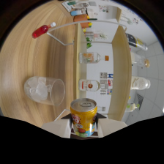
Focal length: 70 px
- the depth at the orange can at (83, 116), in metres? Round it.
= 0.09
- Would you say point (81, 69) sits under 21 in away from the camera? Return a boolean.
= True
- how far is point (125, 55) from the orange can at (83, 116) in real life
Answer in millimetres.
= 216
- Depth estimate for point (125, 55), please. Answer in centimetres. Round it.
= 16
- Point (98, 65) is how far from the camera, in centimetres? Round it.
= 188
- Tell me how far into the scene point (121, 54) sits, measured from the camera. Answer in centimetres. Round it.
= 20
